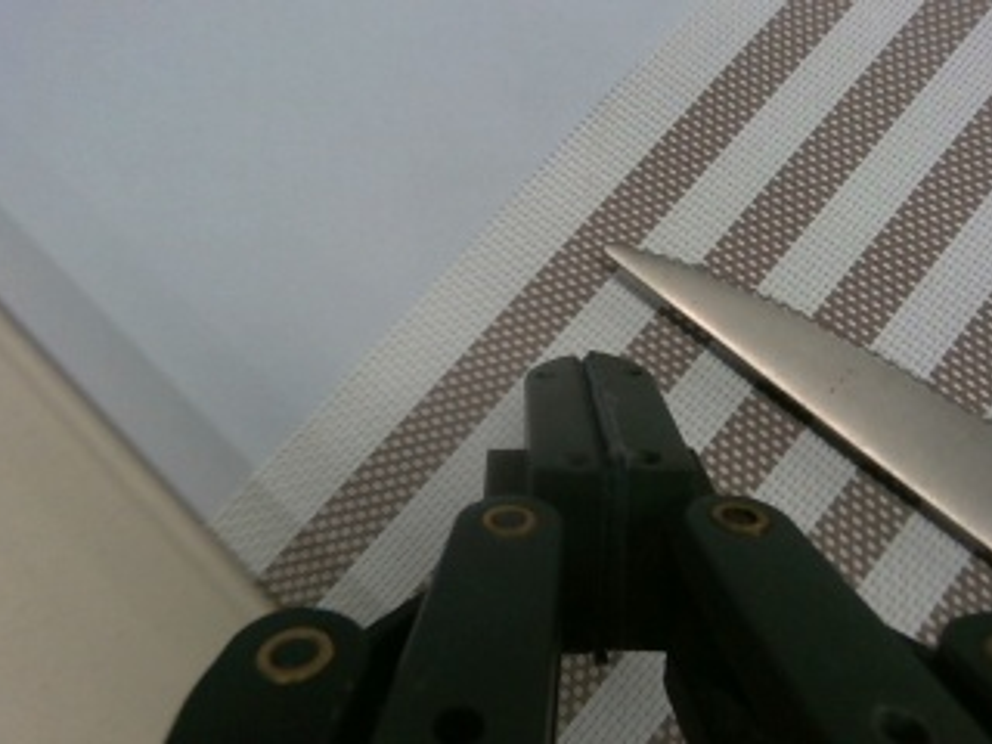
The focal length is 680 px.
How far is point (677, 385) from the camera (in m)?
0.123
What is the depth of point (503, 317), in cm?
12.8
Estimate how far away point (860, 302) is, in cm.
12.5
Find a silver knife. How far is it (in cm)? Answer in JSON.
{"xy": [922, 435], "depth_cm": 11.7}
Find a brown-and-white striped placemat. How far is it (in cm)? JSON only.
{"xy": [860, 172], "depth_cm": 13.2}
